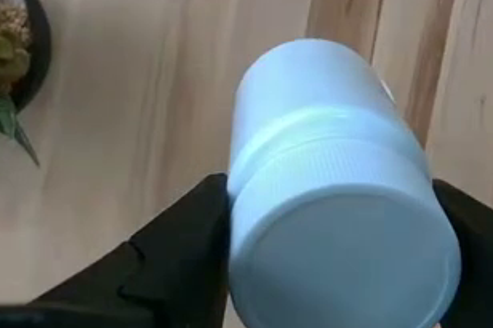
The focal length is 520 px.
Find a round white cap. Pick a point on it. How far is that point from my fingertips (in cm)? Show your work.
Where the fingertips would meet: pixel (333, 207), depth: about 11.0 cm
Round white cap: pixel (343, 269), depth: about 7.7 cm
Ahead = object depth - fingertip depth = 7.7 - 11.0 = -3.3 cm
Right of the fingertips: about -0.1 cm
Down from the fingertips: about 0.4 cm
Total distance = sqrt(ahead^2 + right^2 + down^2) = sqrt((-3.3)^2 + (-0.1)^2 + 0.4^2) = 3.3 cm
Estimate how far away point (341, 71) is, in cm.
11.3
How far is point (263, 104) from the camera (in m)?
0.103
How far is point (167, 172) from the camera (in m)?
0.310
